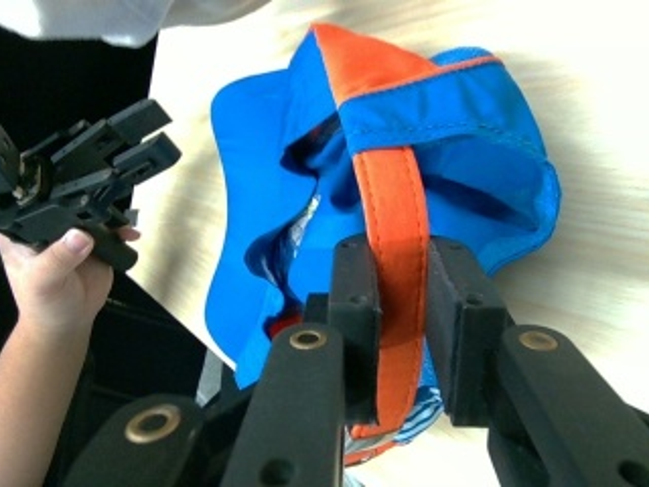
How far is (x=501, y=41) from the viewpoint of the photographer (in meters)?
0.171

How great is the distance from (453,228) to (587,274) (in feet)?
0.168

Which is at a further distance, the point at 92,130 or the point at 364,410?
the point at 92,130

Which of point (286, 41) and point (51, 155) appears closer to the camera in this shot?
point (286, 41)

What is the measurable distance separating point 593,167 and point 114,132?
0.333 metres

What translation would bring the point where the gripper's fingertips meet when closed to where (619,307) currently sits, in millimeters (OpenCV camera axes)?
(76, 14, 21)

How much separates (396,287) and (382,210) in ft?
0.062

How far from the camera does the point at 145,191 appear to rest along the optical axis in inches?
19.13

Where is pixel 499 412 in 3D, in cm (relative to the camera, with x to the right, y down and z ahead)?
(2.9, 2.8, 7.0)

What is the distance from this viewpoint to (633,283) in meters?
0.130

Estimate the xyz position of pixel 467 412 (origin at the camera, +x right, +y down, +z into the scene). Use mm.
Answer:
(26, 31, 77)

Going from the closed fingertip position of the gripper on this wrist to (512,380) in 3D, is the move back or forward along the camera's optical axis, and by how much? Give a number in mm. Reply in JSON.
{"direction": "back", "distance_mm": 48}

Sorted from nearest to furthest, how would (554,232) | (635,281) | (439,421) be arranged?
(635,281) < (554,232) < (439,421)

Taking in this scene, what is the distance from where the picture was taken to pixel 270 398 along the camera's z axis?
5.9cm

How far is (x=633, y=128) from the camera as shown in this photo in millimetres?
133

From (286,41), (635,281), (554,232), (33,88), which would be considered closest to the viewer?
(635,281)

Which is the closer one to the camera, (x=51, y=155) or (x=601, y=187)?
(x=601, y=187)

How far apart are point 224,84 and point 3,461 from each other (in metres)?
0.351

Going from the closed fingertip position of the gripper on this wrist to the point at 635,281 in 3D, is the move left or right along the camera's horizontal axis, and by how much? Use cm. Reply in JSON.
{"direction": "right", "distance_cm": 7.9}

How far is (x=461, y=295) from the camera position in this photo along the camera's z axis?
0.075 meters

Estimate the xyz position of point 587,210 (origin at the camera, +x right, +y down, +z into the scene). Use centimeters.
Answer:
(8.9, -1.1, 14.2)

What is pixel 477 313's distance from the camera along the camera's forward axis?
7.1 centimetres

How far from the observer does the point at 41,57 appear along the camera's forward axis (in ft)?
2.738

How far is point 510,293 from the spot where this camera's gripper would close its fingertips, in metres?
0.073

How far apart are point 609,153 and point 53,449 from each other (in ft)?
1.569

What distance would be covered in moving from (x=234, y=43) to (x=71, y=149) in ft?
0.481

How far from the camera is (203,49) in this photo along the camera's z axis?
1.302 feet
